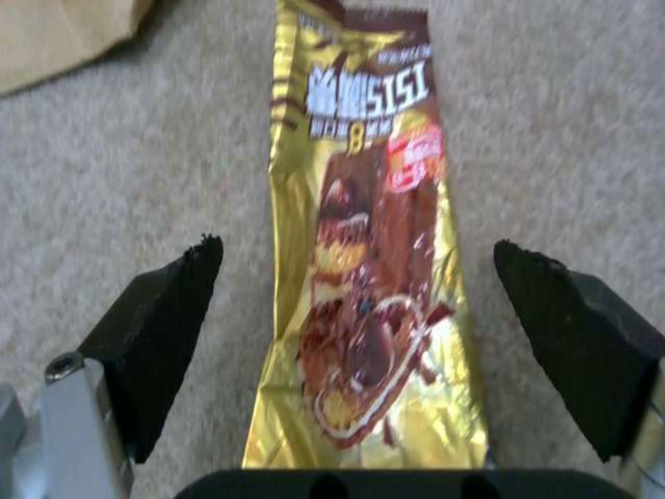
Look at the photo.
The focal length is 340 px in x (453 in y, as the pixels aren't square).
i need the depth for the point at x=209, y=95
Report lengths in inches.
It's 6.1 inches away.
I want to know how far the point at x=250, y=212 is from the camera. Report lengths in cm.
It's 13.1 centimetres away.
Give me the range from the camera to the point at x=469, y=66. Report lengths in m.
About 0.144 metres.
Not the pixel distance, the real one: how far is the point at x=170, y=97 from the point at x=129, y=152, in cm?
It comes to 2.7 centimetres.
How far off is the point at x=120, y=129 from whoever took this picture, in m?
I'd say 0.152 metres.
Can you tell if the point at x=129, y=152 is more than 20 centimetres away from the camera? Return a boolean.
False
